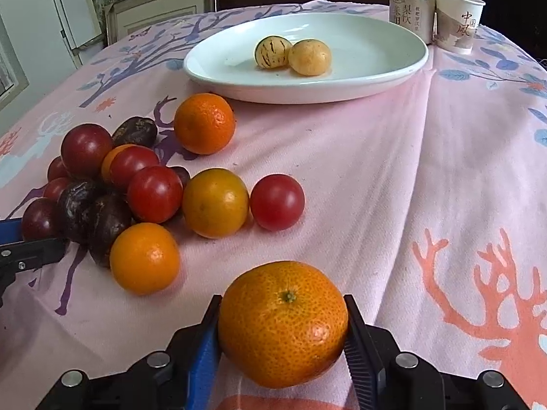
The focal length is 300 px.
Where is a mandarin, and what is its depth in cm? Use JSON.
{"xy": [283, 323], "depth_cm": 8.9}
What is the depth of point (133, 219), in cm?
15.7
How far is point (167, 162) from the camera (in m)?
0.217
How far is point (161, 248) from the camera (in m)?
0.134
